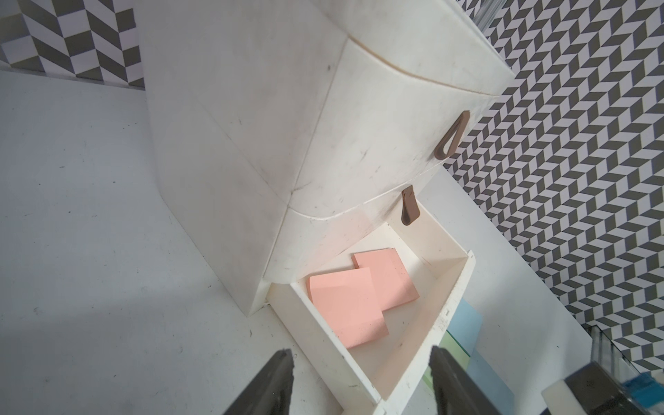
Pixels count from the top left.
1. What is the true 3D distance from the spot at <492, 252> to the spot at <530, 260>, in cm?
Approximately 24.1 cm.
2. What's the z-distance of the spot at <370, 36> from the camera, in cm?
Somewhere near 7.4 cm.
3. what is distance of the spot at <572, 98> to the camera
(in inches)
21.8 in.
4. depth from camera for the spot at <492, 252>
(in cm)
Looks like 53.1 cm.
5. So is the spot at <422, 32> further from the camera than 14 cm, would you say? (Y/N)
N
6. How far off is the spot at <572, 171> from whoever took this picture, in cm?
Maybe 57.6 cm.
